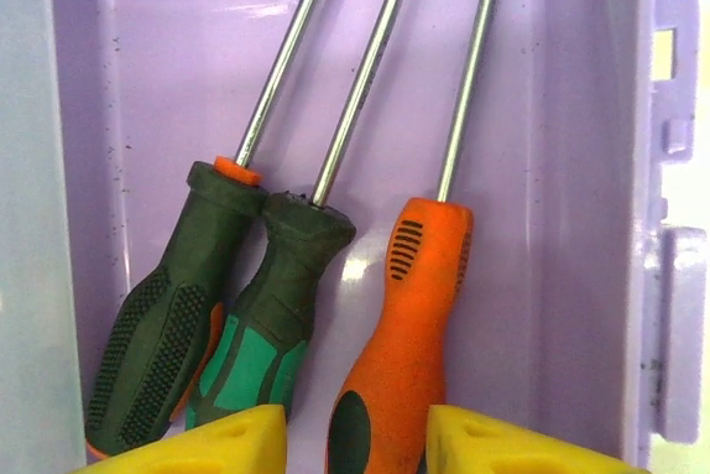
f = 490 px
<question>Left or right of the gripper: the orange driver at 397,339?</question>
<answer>To bring the tool in line with the orange driver at 397,339, nudge it right.</answer>
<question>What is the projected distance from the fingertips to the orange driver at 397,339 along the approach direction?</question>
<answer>Along the gripper's pointing direction, the orange driver at 397,339 lies ahead of the fingertips by 3 cm.</answer>
